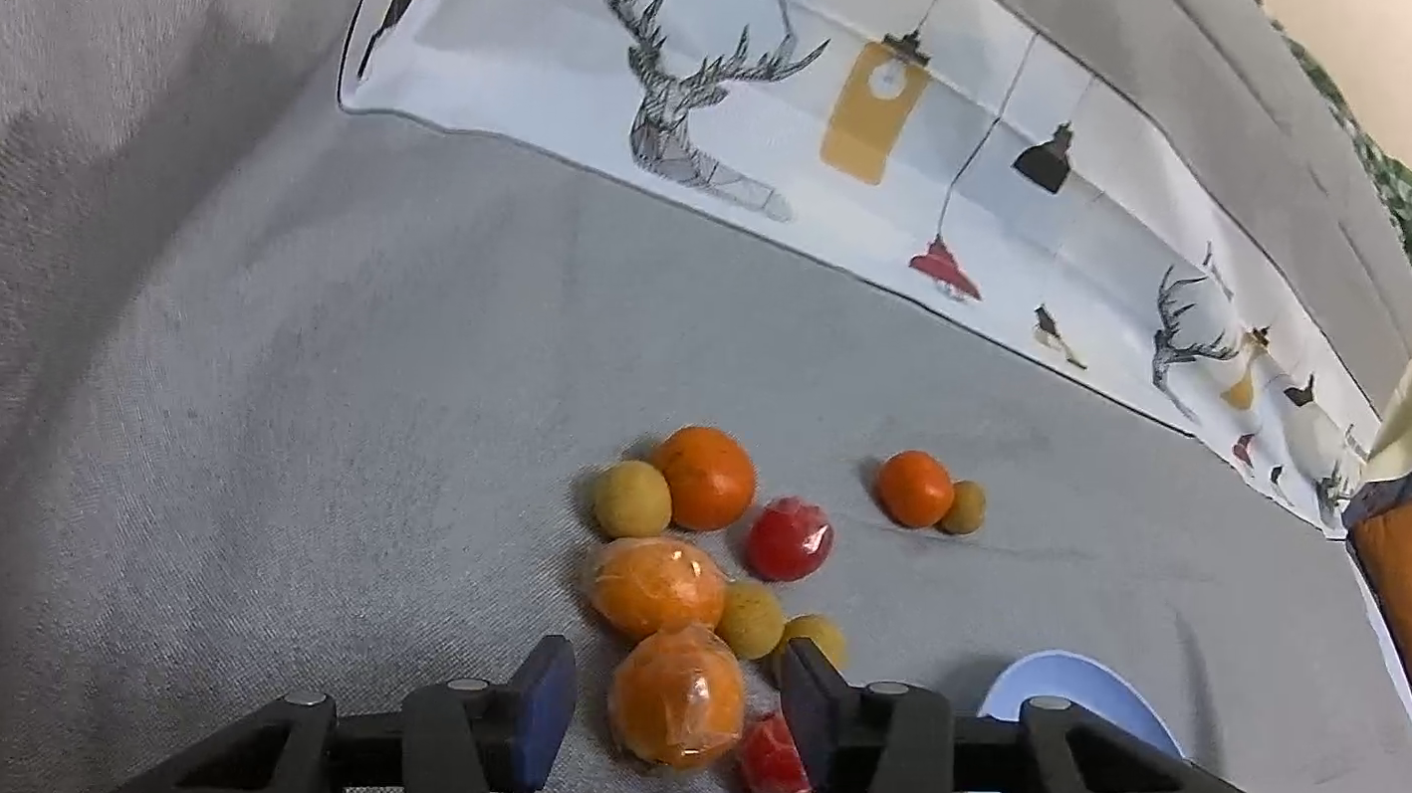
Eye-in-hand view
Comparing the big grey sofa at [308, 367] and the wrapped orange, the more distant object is the big grey sofa.
